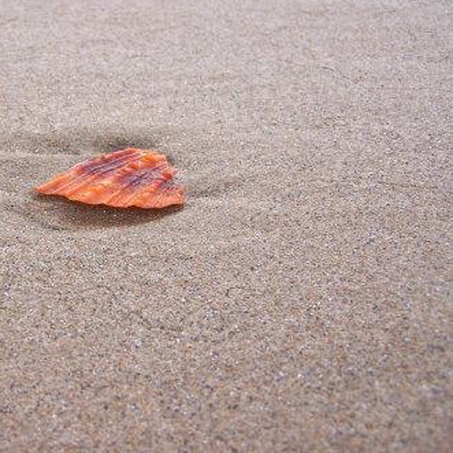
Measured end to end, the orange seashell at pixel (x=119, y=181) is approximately 0.040 metres.
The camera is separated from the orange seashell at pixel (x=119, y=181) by 0.292 metres.
